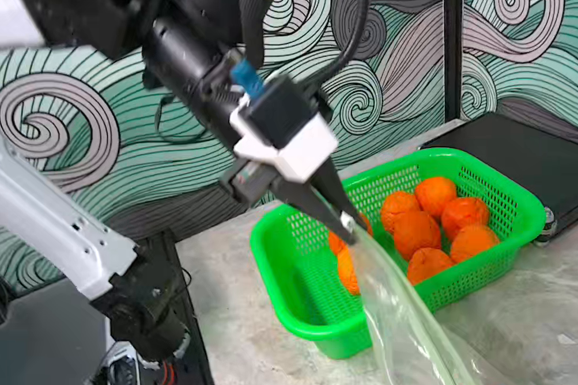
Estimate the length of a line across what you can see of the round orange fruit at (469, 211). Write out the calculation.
Actual size ~ 6.8 cm
Endpoints: (442, 224), (485, 205)
Apparent size = sqrt((485 - 442)**2 + (224 - 205)**2) = 47 px
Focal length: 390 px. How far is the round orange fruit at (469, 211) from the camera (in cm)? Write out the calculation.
Distance from the camera = focal length * actual size / apparent size = 390 * 6.8 / 47 = 56.4 cm
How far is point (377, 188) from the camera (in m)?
0.64
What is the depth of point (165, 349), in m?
0.51
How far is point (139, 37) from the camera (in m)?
0.28
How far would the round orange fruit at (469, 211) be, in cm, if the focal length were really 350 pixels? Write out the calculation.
Distance from the camera = focal length * actual size / apparent size = 350 * 6.8 / 47 = 50.6 cm
